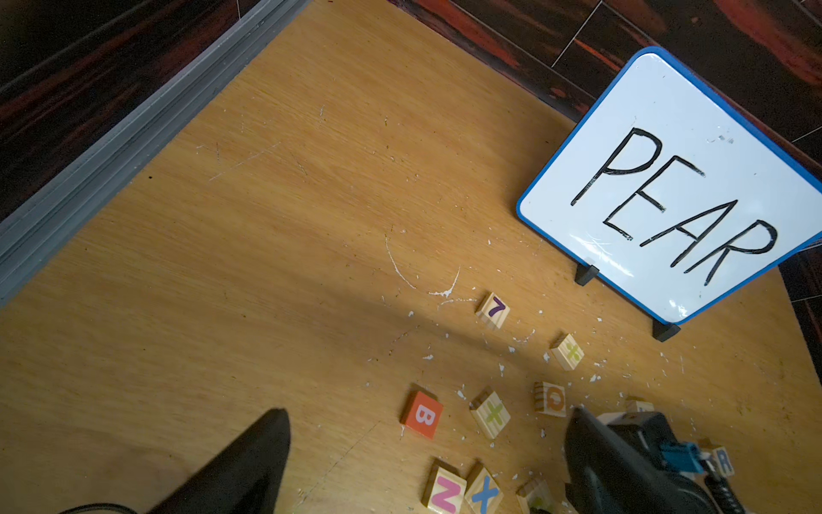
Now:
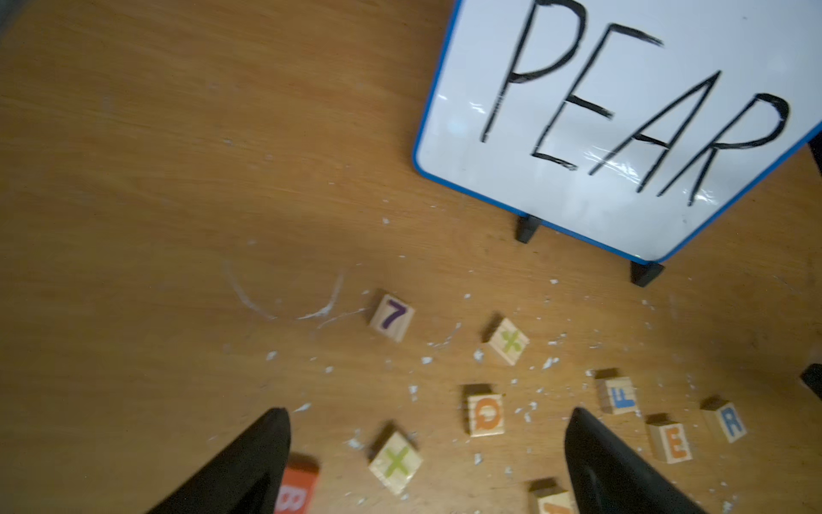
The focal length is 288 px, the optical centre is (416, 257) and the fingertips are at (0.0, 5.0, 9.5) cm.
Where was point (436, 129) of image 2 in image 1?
[540, 189]
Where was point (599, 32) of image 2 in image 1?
[667, 158]
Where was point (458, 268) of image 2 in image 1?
[535, 290]
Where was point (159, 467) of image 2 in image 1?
[335, 369]
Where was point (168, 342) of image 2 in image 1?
[346, 284]
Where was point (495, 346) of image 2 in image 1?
[562, 352]
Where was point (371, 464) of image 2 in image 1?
[476, 410]
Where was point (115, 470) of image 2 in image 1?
[307, 362]
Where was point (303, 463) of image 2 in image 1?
[431, 395]
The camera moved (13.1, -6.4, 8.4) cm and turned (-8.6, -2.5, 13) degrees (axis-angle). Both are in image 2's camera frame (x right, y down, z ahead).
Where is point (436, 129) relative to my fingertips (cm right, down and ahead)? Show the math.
Same point in image 1: (540, 189)
Lens distortion: small
With the camera's turn undone = (540, 189) rotated by (8.6, 2.5, -13) degrees = (538, 109)
Parallax in x = 538 - 436 = 102 px
Pixels from centre = 538 - 416 = 122 px
Depth = (focal length * move right - pixels from centre * move ahead) / parallax = (288 * 13.1 - 122 * 8.4) / 102 = (3772.8 - 1024.8) / 102 = 2748 / 102 = 26.9 cm
Right of the camera ~ 1.9 cm
Down from the camera ~ -11.2 cm
From the fingertips = (right, down, depth) - fingertips = (1.9, -11.2, 26.9) - (0.0, 5.0, 9.5) = (1.9, -16.2, 17.4) cm
Between the fingers? no
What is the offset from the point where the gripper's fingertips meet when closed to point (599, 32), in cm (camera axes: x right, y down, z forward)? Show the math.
Same point in image 1: (667, 158)
Lens distortion: small
With the camera's turn undone = (667, 158) rotated by (8.6, 2.5, -13) degrees = (675, 37)
Parallax in x = 675 - 599 = 76 px
Pixels from centre = 675 - 416 = 259 px
Depth = (focal length * move right - pixels from centre * move ahead) / parallax = (288 * 13.1 - 259 * 8.4) / 76 = (3772.8 - 2175.6) / 76 = 1597.2 / 76 = 21.0 cm
Right of the camera ~ 13.4 cm
Down from the camera ~ -15.5 cm
From the fingertips = (right, down, depth) - fingertips = (13.4, -15.5, 21.0) - (0.0, 5.0, 9.5) = (13.4, -20.5, 11.5) cm
Between the fingers? no
